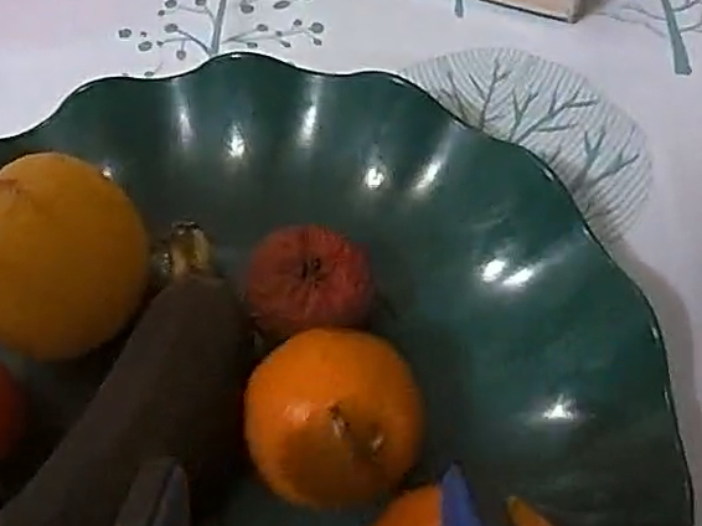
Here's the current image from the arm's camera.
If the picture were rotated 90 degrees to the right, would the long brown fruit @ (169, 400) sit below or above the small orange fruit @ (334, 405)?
above
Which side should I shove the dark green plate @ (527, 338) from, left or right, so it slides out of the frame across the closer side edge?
left
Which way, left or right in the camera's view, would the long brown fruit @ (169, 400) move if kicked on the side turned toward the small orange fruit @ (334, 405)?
left
